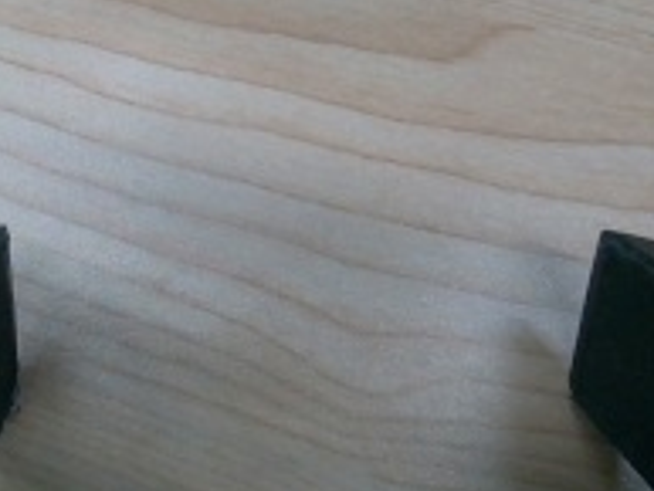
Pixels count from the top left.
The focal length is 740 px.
[INFO] lens-to-point <191, 89> distance: 12.4 centimeters
[INFO] point <171, 76> camera range: 12.5 centimeters
[INFO] measured depth of point <560, 221>: 12.0 centimeters
[INFO] larger camera distance point <320, 468> or point <543, 99>: Point <543, 99>
[INFO] true distance point <543, 99> to point <550, 201>: 2.0 centimeters
[INFO] point <191, 89> ↔ point <560, 221> distance: 6.3 centimeters
